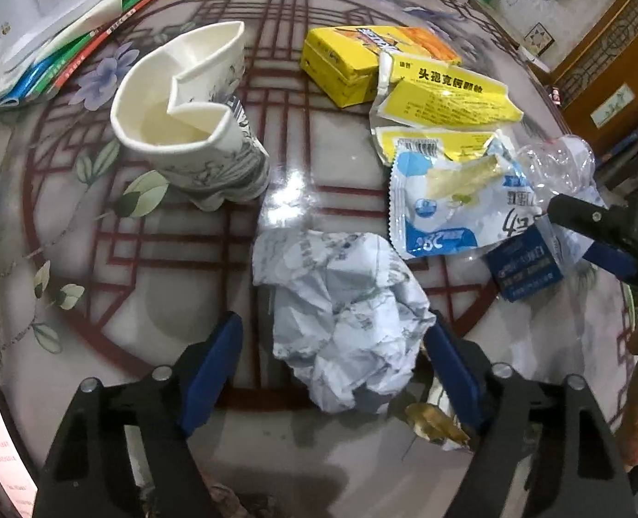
the point at (482, 332) distance from lens = 149 mm
the point at (382, 415) distance from lens = 125 mm
the point at (292, 471) distance from lens = 108 mm
the point at (545, 355) distance from lens = 154 mm
